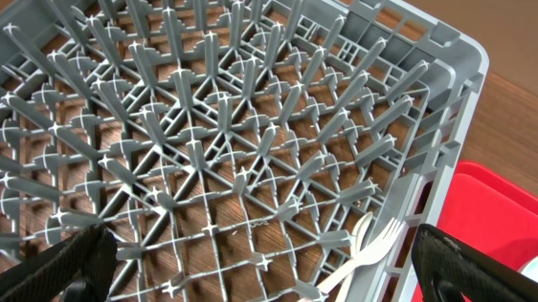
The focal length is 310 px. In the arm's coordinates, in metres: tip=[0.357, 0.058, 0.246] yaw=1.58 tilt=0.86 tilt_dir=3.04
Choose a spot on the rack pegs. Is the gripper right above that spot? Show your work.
Rack pegs: at (263, 262)
Going straight down, the gripper lands at: (232, 253)
Gap right in the image: about 0.030 m
Gap up in the image: about -0.008 m
Image right, in the arm's axes = (cos(yaw), sin(yaw)) = (cos(1.58), sin(1.58)) = (-0.009, 1.000)
Image up, in the arm's axes = (-sin(yaw), cos(yaw)) = (-1.000, -0.009)
Move = gap right * image right + gap up * image up = 0.030 * (-0.009, 1.000) + (-0.008) * (-1.000, -0.009) = (0.008, 0.030) m
Target = tip + move = (0.357, 0.058) + (0.008, 0.030) = (0.365, 0.088) m
Length of the move = sqrt(0.008^2 + 0.030^2) = 0.031 m
Lined up (within 0.02 m)? 0.031 >= 0.02, so no
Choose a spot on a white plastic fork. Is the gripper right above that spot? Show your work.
White plastic fork: at (372, 243)
Going straight down, the gripper lands at: (232, 253)
Gap right in the image: about 0.135 m
Gap up in the image: about 0.010 m
Image right, in the arm's axes = (cos(yaw), sin(yaw)) = (cos(1.58), sin(1.58)) = (-0.009, 1.000)
Image up, in the arm's axes = (-sin(yaw), cos(yaw)) = (-1.000, -0.009)
Move = gap right * image right + gap up * image up = 0.135 * (-0.009, 1.000) + 0.010 * (-1.000, -0.009) = (-0.011, 0.135) m
Target = tip + move = (0.357, 0.058) + (-0.011, 0.135) = (0.346, 0.193) m
Length of the move = sqrt((-0.011)^2 + 0.135^2) = 0.135 m
Lined up (within 0.02 m)? 0.135 >= 0.02, so no
